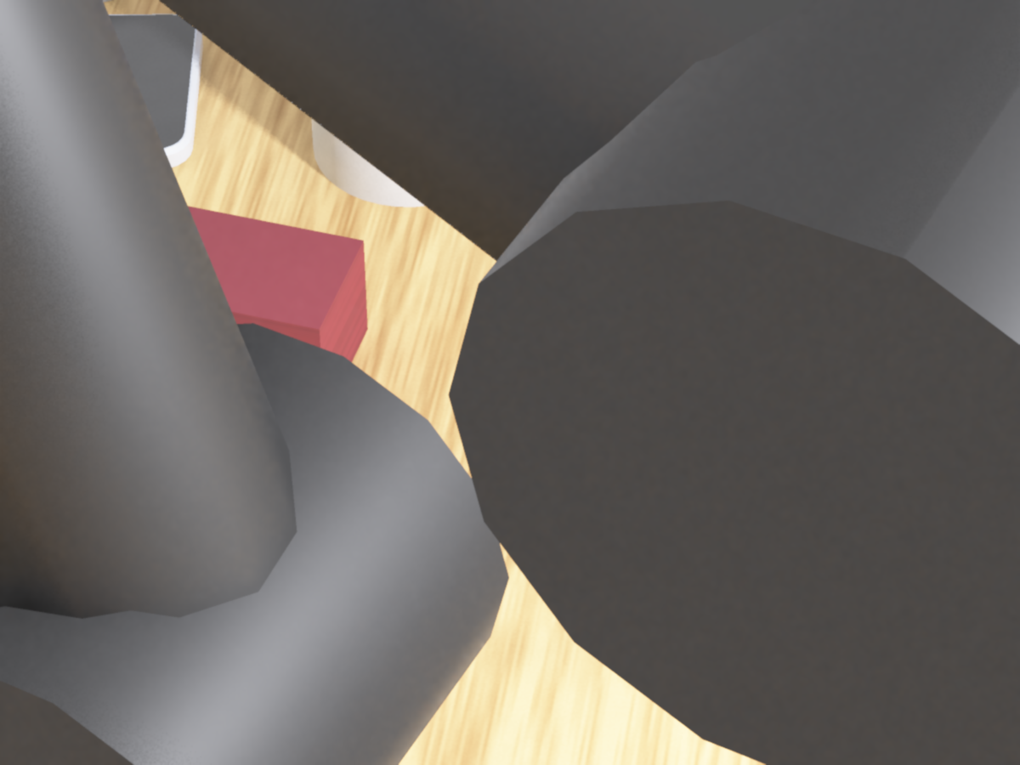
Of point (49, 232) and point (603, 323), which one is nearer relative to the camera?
point (603, 323)

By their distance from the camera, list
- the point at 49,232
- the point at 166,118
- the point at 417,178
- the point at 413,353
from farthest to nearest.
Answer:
the point at 166,118
the point at 413,353
the point at 49,232
the point at 417,178

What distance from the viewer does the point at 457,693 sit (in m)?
0.80

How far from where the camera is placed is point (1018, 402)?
13.95 inches

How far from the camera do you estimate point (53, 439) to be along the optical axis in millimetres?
568

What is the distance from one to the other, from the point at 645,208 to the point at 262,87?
2.065ft

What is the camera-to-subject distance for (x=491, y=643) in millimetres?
814

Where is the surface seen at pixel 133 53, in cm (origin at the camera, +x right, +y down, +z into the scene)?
(-11.9, -10.3, 98.1)

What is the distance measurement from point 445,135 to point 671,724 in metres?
0.41

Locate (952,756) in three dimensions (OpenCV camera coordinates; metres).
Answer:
(0.057, 0.048, 0.399)

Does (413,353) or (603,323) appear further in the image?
(413,353)

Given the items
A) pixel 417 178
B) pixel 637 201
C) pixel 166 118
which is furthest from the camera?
pixel 166 118

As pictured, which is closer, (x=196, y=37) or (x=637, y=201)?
(x=637, y=201)

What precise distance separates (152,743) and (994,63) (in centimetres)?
26.0

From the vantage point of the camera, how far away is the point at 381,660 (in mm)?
621

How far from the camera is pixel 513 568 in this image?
0.83m

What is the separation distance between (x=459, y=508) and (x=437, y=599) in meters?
0.02

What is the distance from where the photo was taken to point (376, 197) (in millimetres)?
940

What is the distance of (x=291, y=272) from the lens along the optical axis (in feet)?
2.85

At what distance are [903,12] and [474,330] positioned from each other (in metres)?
0.07

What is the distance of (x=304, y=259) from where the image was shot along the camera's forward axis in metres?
0.87

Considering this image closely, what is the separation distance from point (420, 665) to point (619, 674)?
8.47 inches

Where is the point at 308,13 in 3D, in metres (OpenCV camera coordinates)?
(-0.027, -0.049, 0.412)
